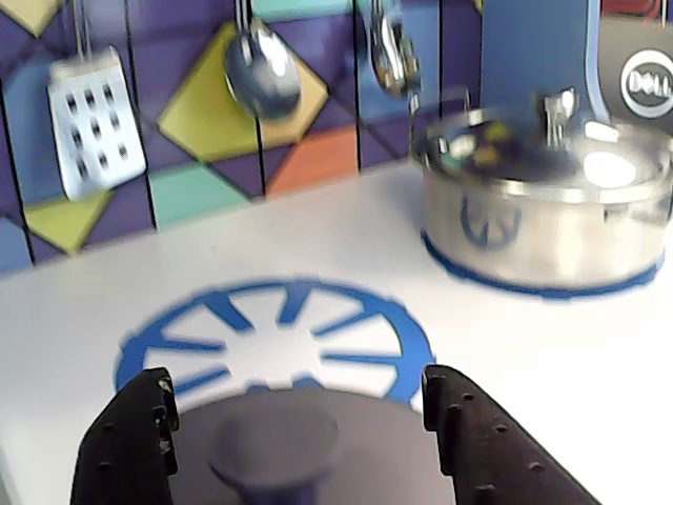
1. which is deeper point (162,279) or point (398,350)
point (162,279)
2. Does the camera see point (393,377) from a shorter distance than point (126,180)? (yes/no)
Yes
3. Tell me which of point (333,271) and point (390,158) is more distant from the lens.
point (390,158)
4. distance point (126,180) and point (398,350)
Use inches. Leave out the unit.
6.0
5. how about point (464,305), is it farther than 5 inches from the camera
(yes/no)
Yes
